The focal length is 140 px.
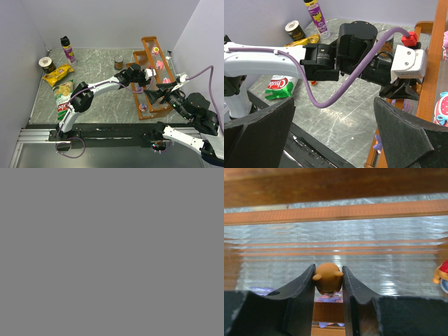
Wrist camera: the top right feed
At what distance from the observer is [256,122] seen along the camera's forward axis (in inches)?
3.21

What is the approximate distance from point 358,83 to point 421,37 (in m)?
0.291

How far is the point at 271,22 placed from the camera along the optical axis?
82.2 centimetres

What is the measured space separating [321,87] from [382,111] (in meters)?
0.550

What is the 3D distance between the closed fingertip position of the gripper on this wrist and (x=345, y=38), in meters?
0.134

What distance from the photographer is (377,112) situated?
0.133 meters

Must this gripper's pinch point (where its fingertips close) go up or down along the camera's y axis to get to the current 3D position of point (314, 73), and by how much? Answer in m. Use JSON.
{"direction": "up", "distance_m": 0.040}

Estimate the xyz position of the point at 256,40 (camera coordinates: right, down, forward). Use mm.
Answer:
(-475, -248, 784)

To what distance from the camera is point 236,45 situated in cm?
29.8

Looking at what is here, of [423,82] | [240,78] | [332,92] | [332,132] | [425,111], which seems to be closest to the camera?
[425,111]

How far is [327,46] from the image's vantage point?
307 mm

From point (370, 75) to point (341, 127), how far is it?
0.981 feet

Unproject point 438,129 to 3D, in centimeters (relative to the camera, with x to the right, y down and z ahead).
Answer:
(4.5, 2.1, 6.1)

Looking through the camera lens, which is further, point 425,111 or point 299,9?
point 299,9

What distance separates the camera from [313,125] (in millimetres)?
562

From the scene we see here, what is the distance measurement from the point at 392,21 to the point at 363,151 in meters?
0.679

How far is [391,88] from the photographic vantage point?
11.31 inches

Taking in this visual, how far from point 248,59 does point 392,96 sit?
1.074 ft

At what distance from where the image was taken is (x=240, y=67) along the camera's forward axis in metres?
0.296

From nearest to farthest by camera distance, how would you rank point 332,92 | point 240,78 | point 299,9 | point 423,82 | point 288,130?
point 288,130
point 423,82
point 240,78
point 332,92
point 299,9

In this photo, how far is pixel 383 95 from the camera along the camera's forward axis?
33.1 centimetres

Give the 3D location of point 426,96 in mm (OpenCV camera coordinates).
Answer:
(136, 21, 210)

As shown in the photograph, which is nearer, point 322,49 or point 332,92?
point 322,49

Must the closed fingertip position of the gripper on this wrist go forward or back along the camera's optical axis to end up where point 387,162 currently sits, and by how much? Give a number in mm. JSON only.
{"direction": "back", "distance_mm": 44}

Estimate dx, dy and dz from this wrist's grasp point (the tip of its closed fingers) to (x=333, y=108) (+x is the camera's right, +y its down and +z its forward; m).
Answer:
(-0.017, 0.086, 0.428)

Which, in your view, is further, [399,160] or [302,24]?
[302,24]

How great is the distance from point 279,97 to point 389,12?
0.712 m
